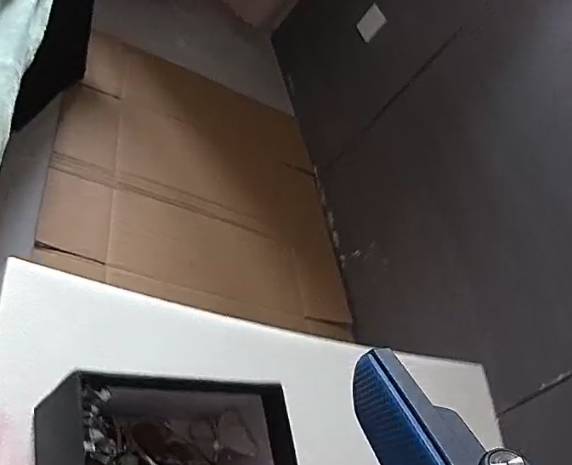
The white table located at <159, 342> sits 11.1 inches from the camera.
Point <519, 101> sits 36.0 inches from the camera.
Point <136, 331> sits 10.9 inches from the camera.
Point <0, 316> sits 8.9 inches from the camera.
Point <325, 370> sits 14.0 inches from the camera.
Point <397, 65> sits 48.0 inches from the camera.
